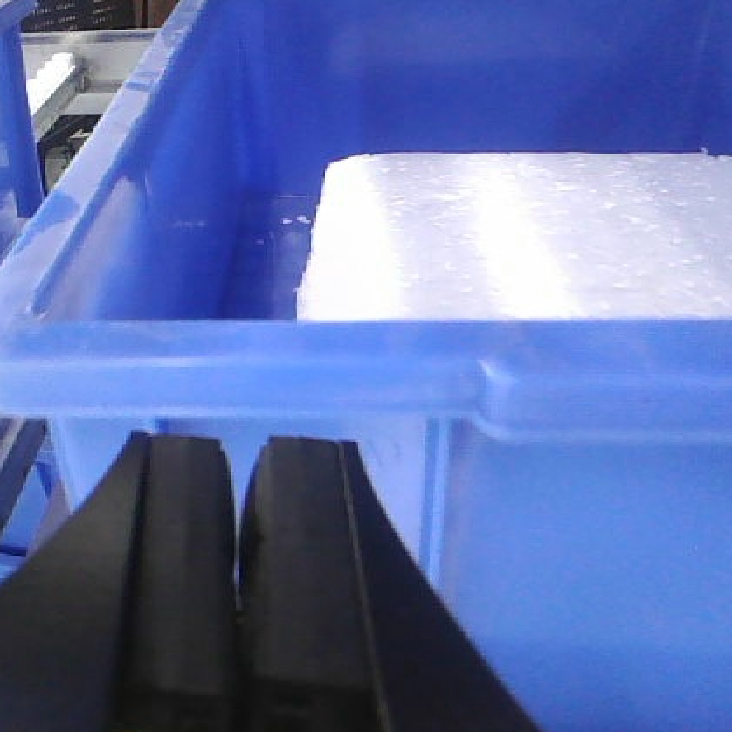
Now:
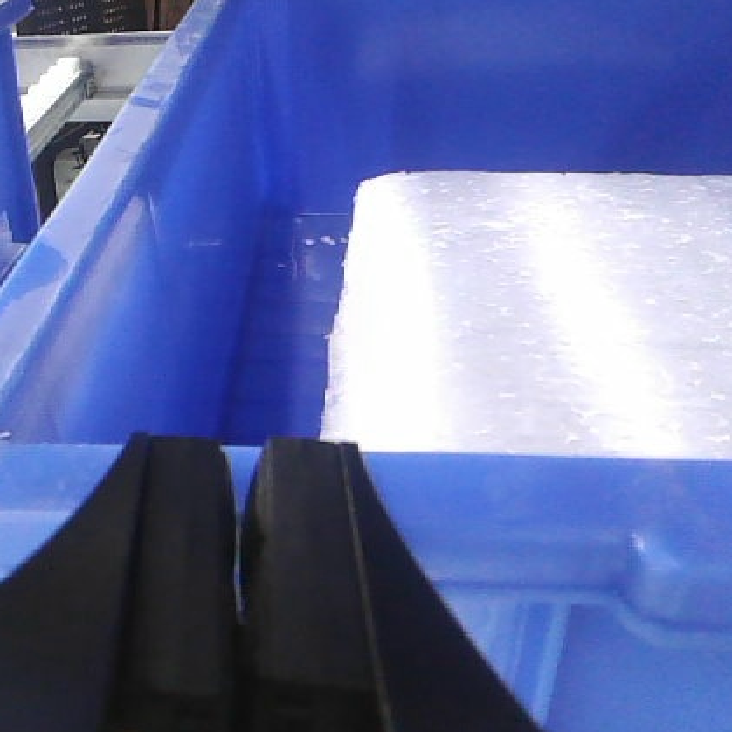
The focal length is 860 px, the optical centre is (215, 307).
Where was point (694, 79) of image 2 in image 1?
[629, 70]
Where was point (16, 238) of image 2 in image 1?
[22, 214]
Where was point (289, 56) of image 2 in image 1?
[267, 50]
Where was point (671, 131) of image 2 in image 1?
[610, 117]
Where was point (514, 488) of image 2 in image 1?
[406, 338]
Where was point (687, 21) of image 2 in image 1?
[622, 18]
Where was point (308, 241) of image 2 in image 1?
[285, 221]
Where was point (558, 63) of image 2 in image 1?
[508, 56]
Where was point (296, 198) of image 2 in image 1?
[275, 180]
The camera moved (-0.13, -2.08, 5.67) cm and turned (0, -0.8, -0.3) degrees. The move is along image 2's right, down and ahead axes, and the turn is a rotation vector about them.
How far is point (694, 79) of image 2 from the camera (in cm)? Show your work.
Match in image 1: (629, 70)
Lens distortion: small
With the camera's turn undone = (629, 70) rotated by (0, 0.8, 0.3) degrees = (645, 71)
Parallax in x = 645 − 694 = -49 px
Pixels from centre = 645 − 215 = 430 px
Depth = (focal length × move right − pixels from centre × move ahead) / parallax = (860 × (-0.13) − 430 × 5.67) / (-49) = (-111.8 − 2438.1) / (-49) = -2549.9 / (-49) = 52.0 cm
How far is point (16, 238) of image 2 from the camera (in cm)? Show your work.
Match in image 1: (22, 214)
Lens distortion: small
With the camera's turn undone = (22, 214) rotated by (0, 0.8, 0.3) degrees = (35, 213)
Parallax in y = 213 − 238 = -25 px
Pixels from centre = 213 − 307 = -94 px
Depth = (focal length × move down − pixels from centre × move ahead) / parallax = (860 × (-2.08) − (-94) × 5.67) / (-25) = (-1788.8 − (-532.98)) / (-25) = -1255.82 / (-25) = 50.2 cm
